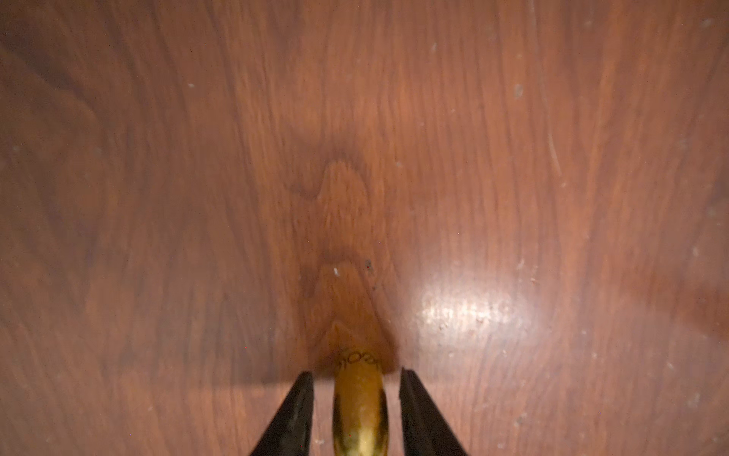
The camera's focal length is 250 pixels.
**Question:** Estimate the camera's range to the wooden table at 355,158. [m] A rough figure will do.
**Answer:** about 0.09 meters

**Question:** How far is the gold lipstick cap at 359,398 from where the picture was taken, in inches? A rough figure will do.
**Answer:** about 3 inches

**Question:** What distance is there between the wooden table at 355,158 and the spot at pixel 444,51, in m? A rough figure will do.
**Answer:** about 0.04 meters

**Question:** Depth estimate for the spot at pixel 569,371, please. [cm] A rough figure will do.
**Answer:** about 11 centimeters

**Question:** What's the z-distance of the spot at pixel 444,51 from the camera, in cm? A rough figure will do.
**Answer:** about 8 centimeters

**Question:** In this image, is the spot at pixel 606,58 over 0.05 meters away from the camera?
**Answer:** yes

